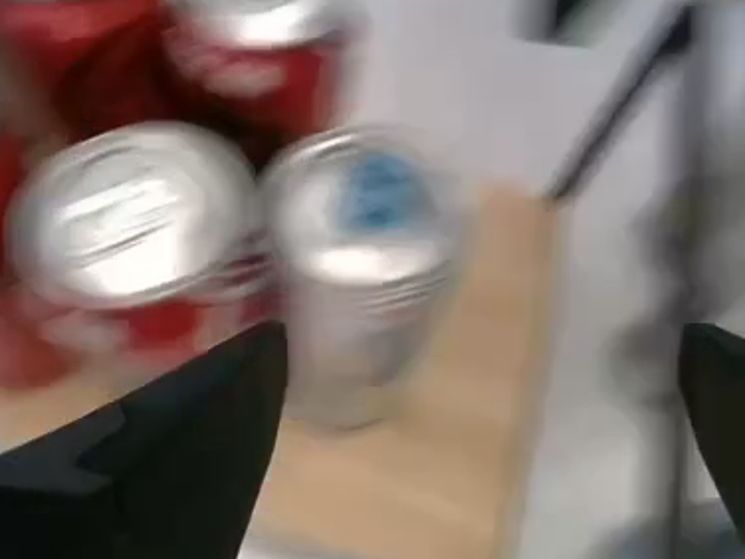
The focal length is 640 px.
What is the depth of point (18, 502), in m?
0.047
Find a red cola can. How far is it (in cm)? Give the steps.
Pixel: (260, 36)
Edge pixels: (167, 32), (344, 69)
Size in the image = sqrt((344 - 167)^2 + (69 - 32)^2) = 181 px
Physical size: about 6.3 cm
Depth = focal length * physical size / size in the image = 640 * 6.3 / 181 = 22.3 cm
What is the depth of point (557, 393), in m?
0.334
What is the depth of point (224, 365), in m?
0.086
